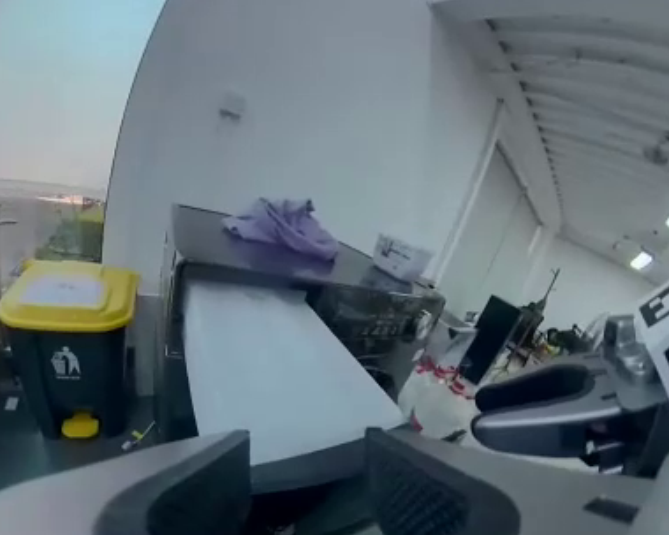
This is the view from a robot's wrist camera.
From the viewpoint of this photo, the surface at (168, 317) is 0.290 m away.
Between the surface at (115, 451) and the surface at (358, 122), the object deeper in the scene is the surface at (358, 122).
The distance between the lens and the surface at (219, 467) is 0.064 m.
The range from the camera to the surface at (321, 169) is 1.240 m.
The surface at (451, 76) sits 1.538 m from the camera.
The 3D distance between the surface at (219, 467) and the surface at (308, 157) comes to 1.250 m.
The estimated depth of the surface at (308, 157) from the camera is 1.177 m.
